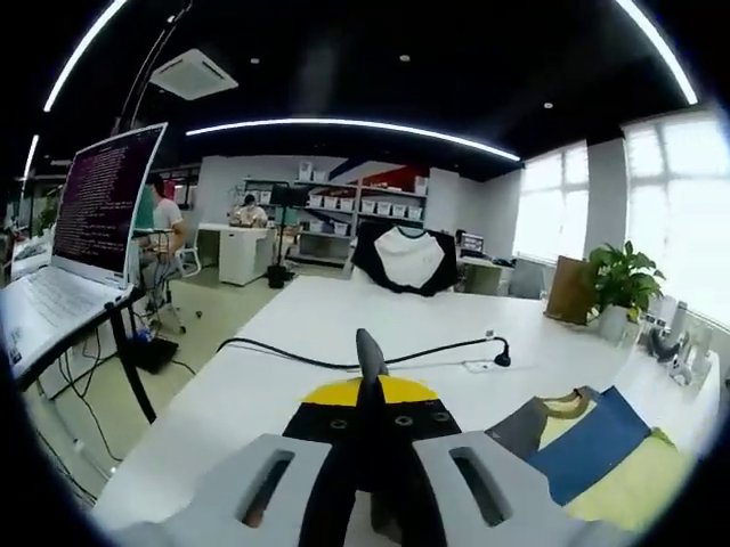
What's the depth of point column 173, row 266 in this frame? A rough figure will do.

1.4 metres

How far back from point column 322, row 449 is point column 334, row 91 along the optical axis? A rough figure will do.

2.5 metres

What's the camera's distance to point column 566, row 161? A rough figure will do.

2.4 metres

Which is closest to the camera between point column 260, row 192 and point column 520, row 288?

point column 520, row 288

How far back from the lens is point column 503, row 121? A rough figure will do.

2.6 metres

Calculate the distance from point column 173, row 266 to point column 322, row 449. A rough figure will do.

2.0 metres

